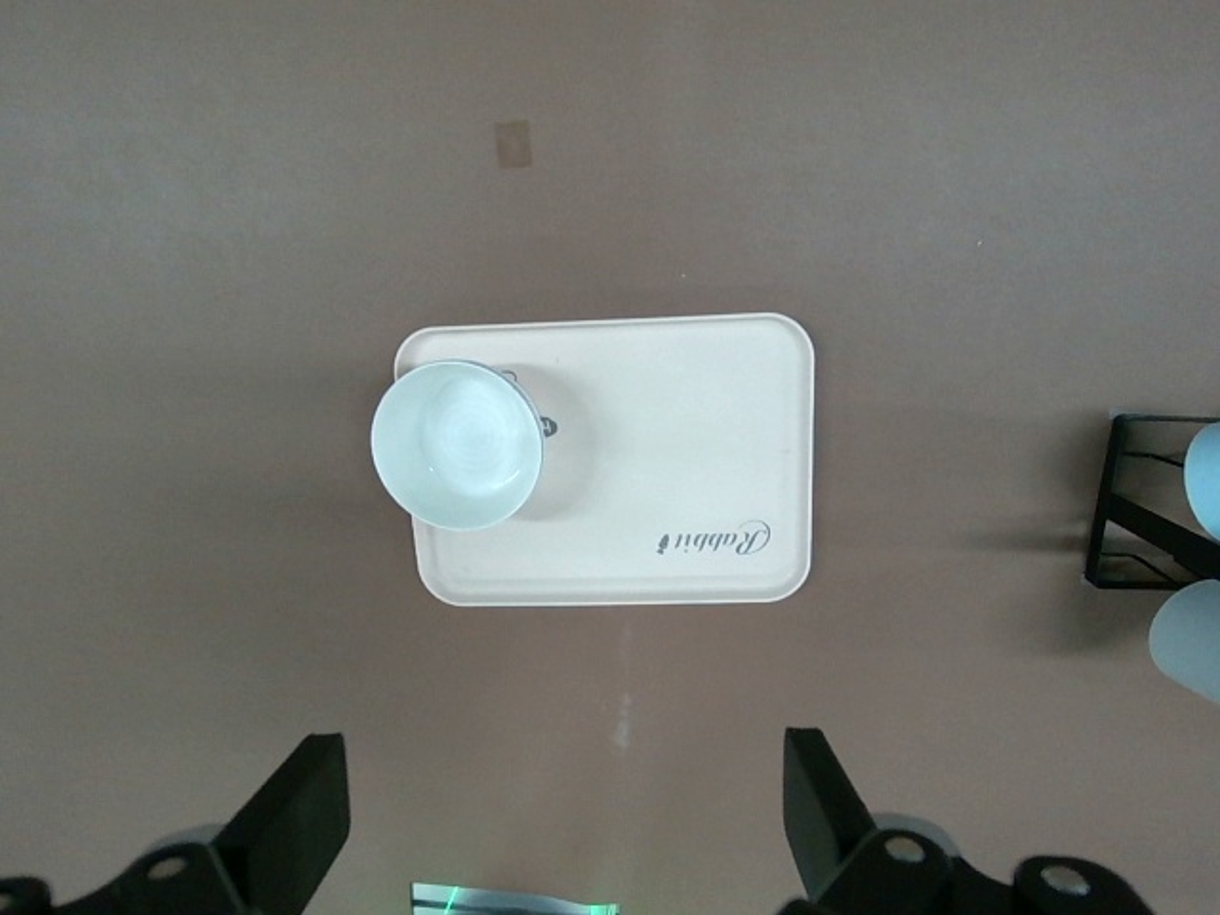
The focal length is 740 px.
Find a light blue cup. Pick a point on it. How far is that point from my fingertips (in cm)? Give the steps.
Where the fingertips would meet: at (569, 745), depth ≈ 16.4 cm
Light blue cup: at (454, 424), depth ≈ 54.6 cm
Ahead = object depth − fingertip depth = 54.6 − 16.4 = 38.2 cm
Right of the fingertips ≈ -10.9 cm
Down from the fingertips ≈ -9.3 cm
Straight-line distance = √(ahead² + right² + down²) = √(38.2² + (-10.9)² + (-9.3)²) = 40.8 cm
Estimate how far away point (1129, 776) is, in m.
0.599
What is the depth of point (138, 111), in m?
0.523
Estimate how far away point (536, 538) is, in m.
0.582
